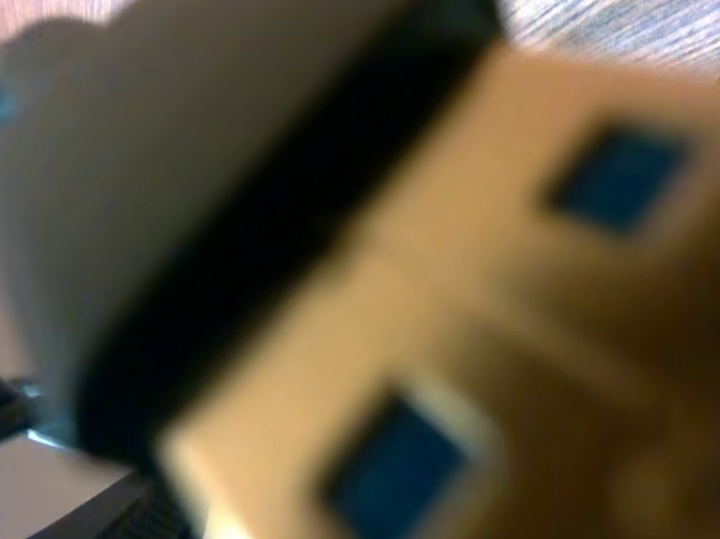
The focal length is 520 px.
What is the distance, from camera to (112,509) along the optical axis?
6.8 centimetres

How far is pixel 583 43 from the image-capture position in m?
0.156

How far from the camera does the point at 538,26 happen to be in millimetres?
162

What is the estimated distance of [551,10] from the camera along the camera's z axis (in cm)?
15.6

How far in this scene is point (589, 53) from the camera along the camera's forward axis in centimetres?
15.7

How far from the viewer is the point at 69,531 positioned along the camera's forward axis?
0.204 feet

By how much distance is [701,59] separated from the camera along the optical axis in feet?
0.453

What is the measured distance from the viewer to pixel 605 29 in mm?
149
